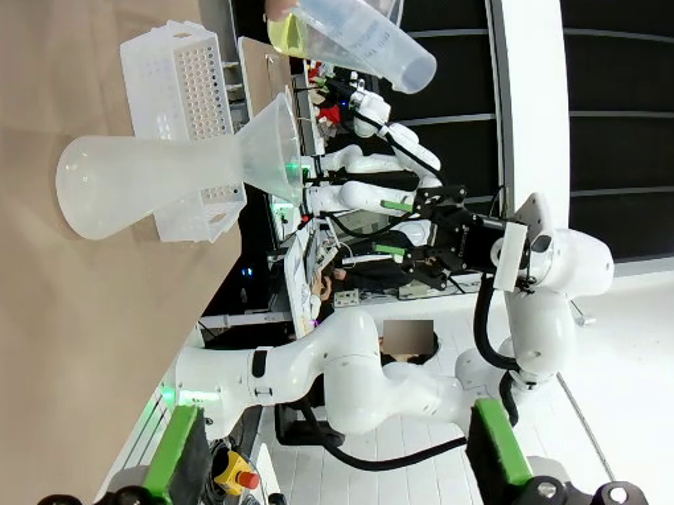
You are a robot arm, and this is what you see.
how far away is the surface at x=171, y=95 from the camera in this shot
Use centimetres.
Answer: Estimated at 53.0 centimetres.
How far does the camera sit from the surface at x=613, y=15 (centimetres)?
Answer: I'd say 358.0 centimetres.
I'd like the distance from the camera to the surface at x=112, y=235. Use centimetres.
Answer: Its depth is about 48.3 centimetres.
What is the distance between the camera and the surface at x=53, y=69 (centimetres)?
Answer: 38.0 centimetres from the camera.
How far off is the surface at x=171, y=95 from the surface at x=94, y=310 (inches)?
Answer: They're about 10.5 inches apart.
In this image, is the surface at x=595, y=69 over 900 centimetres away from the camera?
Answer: Nope.
